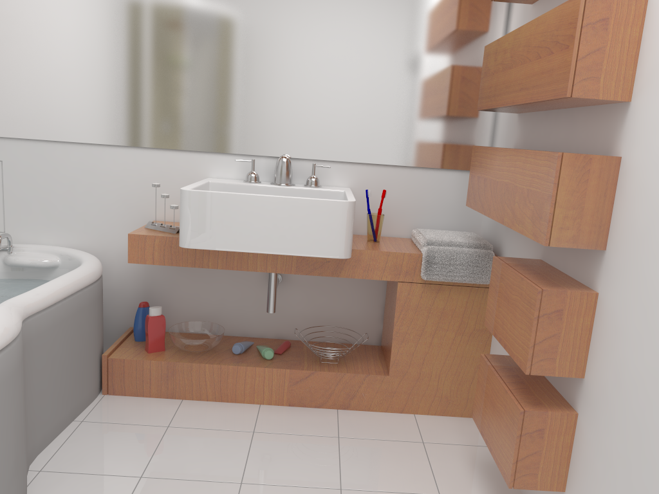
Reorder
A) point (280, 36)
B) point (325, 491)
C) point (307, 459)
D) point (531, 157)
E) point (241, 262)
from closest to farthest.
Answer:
1. point (531, 157)
2. point (325, 491)
3. point (307, 459)
4. point (241, 262)
5. point (280, 36)

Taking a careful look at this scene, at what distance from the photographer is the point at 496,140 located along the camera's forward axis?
2.53m

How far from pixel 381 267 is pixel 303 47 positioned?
1.03 metres

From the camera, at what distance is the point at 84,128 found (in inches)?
101

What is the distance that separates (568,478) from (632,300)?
595 mm

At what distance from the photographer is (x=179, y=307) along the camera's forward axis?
274cm

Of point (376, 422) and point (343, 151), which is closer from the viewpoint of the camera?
point (376, 422)

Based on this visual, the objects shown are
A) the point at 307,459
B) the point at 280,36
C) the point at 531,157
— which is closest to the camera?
the point at 531,157

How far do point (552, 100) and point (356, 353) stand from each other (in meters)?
1.50

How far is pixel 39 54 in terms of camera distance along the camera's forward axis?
8.21ft

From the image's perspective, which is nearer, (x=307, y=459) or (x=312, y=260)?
(x=307, y=459)

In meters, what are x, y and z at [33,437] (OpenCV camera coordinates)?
(-1.00, 0.64, 1.93)

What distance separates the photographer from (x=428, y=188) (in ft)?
8.65

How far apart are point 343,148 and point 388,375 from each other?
1.03 m

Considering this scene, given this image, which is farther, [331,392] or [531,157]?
[331,392]

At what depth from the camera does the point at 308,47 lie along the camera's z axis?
2.50 metres

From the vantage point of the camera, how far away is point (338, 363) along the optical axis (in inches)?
99.3

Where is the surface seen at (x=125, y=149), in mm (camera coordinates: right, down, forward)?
(-928, -443, 2592)

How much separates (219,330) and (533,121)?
63.4 inches

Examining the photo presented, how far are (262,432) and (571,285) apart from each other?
129 cm

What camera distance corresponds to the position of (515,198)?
1754mm

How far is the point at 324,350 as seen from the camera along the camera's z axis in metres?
2.44

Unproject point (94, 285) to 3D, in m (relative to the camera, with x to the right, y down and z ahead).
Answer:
(-0.95, 0.15, 2.31)
